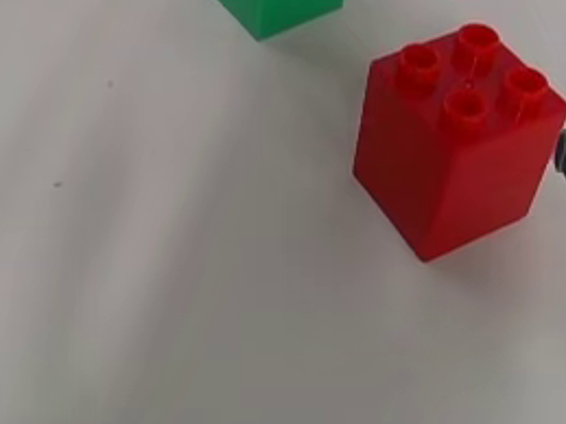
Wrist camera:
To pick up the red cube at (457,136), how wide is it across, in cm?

5cm.

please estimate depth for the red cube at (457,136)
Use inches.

7in.

